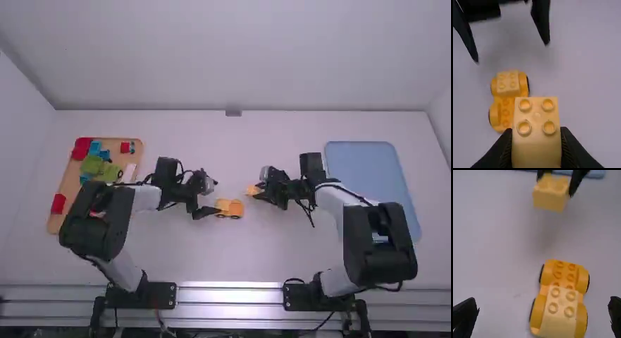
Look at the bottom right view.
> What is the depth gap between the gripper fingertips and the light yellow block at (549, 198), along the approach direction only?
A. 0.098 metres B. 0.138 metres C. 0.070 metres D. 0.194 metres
C
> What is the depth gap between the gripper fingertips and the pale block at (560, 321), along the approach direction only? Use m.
0.017 metres
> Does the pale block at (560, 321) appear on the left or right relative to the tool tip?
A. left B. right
B
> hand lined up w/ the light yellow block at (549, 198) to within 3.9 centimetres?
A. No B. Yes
A
